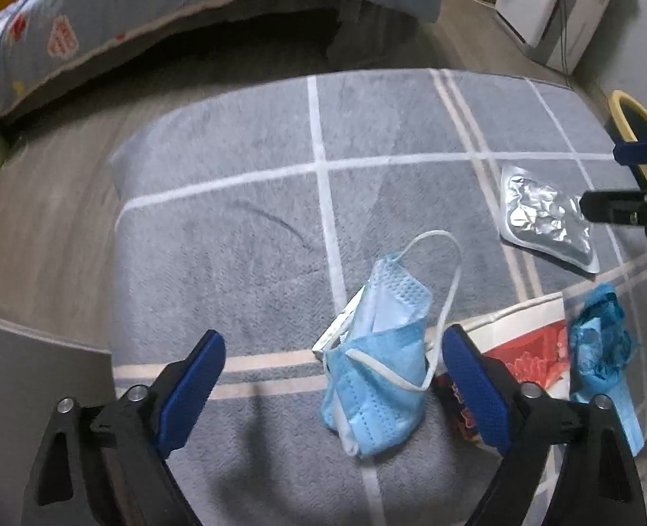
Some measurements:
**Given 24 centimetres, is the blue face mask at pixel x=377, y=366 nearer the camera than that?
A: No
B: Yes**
B

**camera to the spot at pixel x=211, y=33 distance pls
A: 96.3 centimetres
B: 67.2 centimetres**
B

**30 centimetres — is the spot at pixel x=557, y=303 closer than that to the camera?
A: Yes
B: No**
A

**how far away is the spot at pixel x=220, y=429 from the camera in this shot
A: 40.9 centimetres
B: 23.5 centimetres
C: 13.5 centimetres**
C

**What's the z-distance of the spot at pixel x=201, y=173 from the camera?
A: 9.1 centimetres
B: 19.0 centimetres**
B

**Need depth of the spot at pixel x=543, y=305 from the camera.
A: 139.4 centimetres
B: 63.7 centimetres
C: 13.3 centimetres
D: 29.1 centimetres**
C

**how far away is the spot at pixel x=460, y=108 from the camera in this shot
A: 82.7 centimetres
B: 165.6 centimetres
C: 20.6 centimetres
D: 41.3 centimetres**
C

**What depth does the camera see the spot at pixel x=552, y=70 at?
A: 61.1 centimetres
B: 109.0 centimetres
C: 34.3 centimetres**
A

